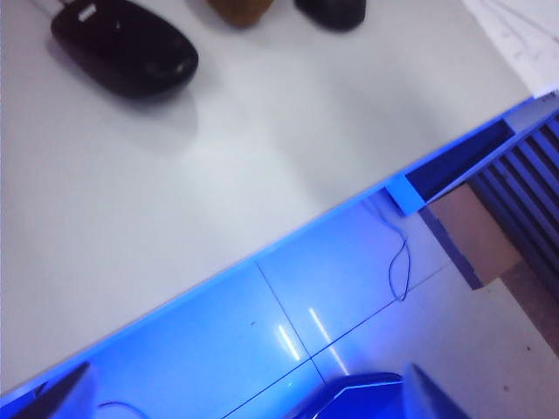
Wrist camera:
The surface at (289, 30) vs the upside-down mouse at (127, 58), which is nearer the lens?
the upside-down mouse at (127, 58)

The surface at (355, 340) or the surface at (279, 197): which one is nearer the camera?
the surface at (279, 197)

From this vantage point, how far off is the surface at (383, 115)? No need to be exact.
roughly 34 cm

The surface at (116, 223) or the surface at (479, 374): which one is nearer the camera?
the surface at (116, 223)

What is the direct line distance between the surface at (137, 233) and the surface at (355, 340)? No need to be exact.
roughly 86 cm

